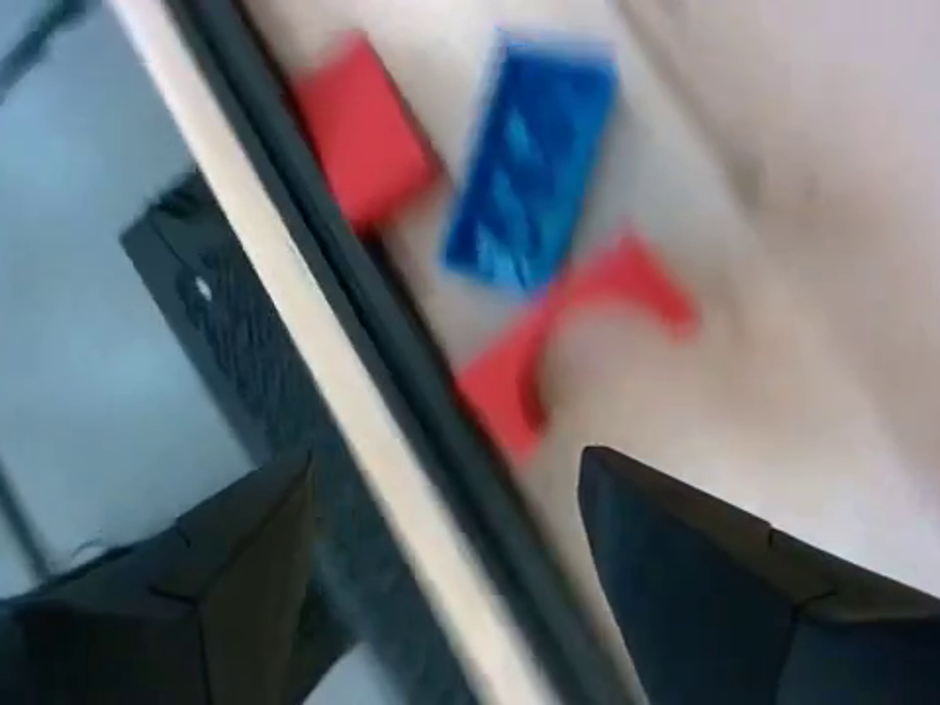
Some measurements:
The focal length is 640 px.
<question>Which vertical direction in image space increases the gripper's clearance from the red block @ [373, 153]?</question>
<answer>Down.</answer>
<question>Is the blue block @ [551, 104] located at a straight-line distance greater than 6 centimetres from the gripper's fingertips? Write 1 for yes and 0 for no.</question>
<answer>1</answer>
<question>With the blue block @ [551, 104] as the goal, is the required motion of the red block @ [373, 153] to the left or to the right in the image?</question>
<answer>Right.</answer>
